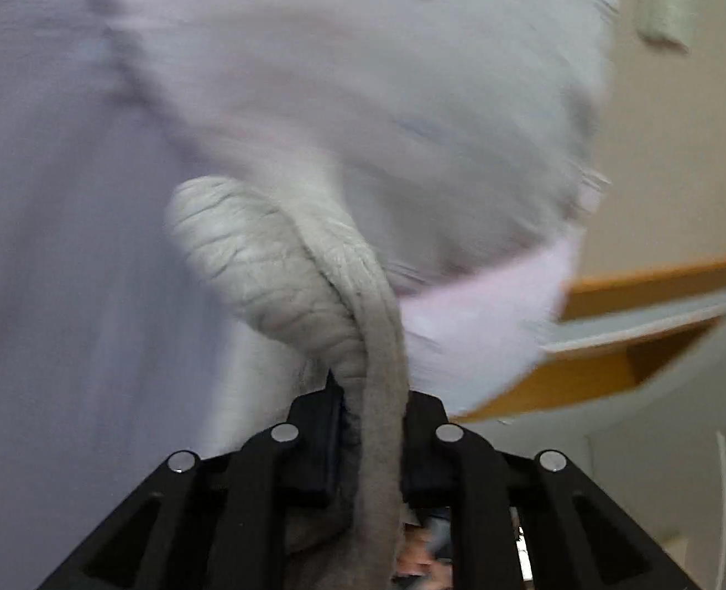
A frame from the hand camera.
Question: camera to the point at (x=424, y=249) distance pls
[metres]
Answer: 0.282 metres

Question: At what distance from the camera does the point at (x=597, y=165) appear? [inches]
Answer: 14.6 inches

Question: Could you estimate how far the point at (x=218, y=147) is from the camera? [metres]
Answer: 0.162 metres

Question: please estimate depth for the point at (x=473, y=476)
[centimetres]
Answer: 5.9 centimetres

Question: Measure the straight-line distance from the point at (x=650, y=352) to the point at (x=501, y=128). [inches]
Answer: 79.2 inches

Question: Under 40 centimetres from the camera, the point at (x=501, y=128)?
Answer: yes

